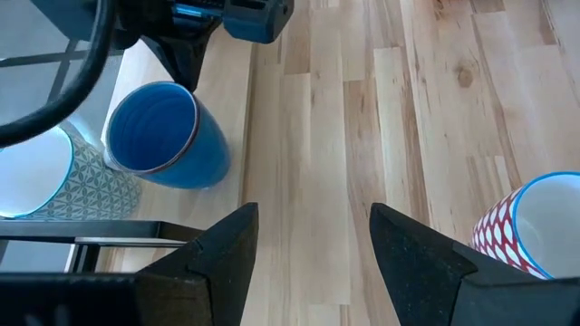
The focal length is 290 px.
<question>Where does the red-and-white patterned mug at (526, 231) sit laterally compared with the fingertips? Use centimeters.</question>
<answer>22.7 to the right</answer>
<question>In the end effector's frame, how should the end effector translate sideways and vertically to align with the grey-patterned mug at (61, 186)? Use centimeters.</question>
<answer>20.0 to the left, 4.2 down</answer>
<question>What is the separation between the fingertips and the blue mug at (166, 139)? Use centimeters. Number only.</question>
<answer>22.8</answer>
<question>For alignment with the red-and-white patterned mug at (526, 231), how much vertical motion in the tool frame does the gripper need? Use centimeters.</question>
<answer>10.7 down</answer>
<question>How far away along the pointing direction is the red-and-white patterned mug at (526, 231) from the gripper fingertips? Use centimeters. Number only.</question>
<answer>15.8</answer>
